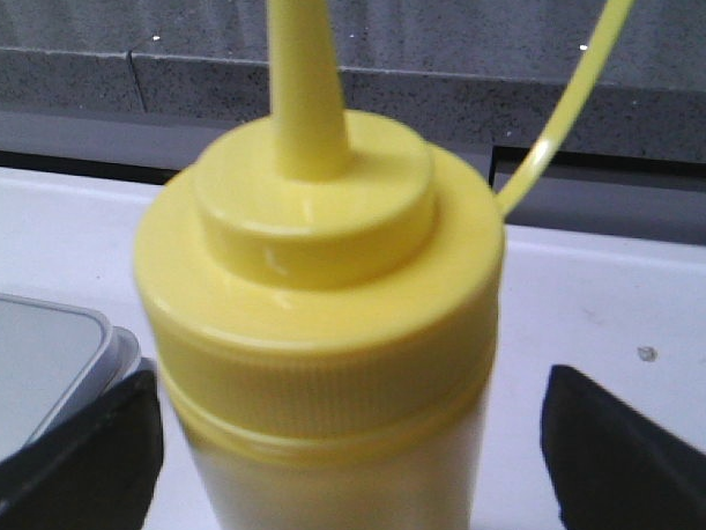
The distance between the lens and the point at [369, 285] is 8 cm.
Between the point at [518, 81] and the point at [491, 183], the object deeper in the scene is the point at [491, 183].
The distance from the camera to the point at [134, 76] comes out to 35 cm.
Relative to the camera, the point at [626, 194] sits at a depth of 34 cm.
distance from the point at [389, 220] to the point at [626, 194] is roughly 31 cm
